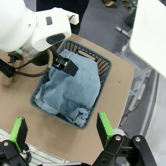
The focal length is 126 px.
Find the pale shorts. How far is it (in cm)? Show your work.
Pixel: (74, 86)
Edges: (48, 76), (96, 98)
Size in pixels = √((96 - 48)² + (98 - 76)²) = 53 px
True size ≈ 18.9 cm
Depth = focal length × true size / size in pixels = 126 × 18.9 / 53 = 44.9 cm
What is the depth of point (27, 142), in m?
0.497
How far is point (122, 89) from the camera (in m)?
0.613
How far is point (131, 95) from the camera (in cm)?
162.7
